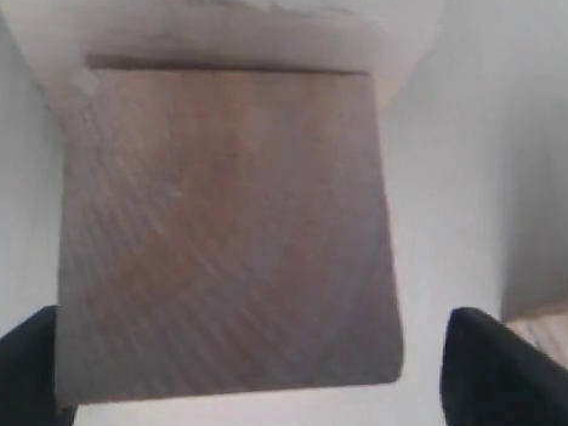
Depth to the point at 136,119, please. Approximately 10.0 cm.
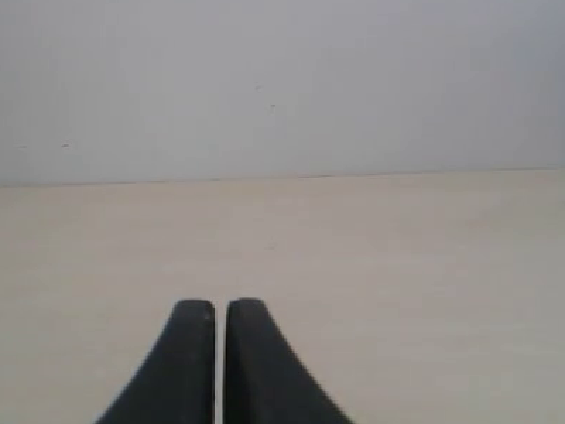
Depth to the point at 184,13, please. Approximately 55.7 cm.
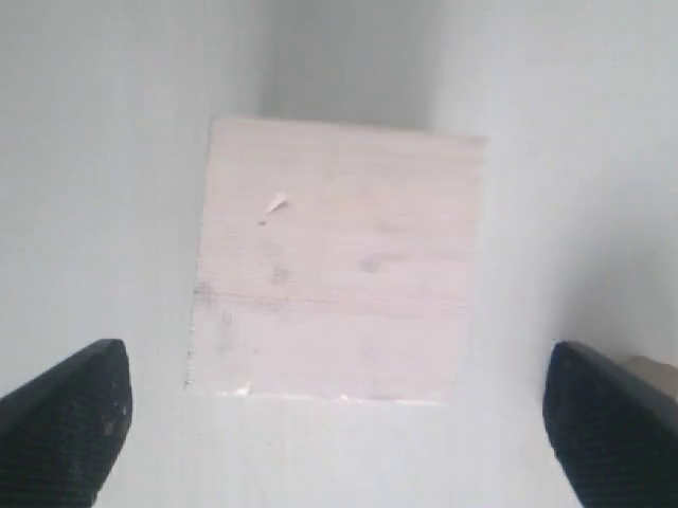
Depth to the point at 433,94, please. Approximately 22.5 cm.
